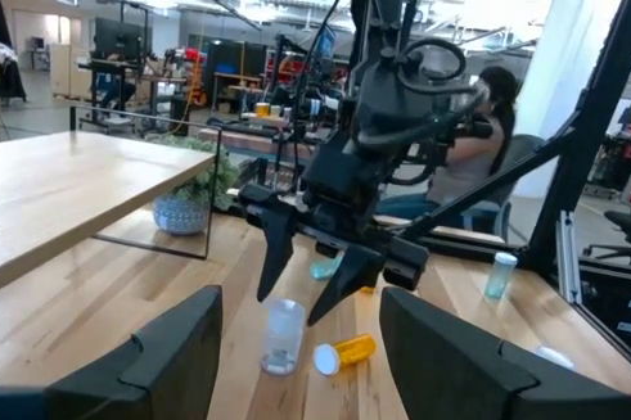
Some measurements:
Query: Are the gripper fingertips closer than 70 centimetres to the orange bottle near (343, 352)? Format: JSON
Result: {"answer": true}
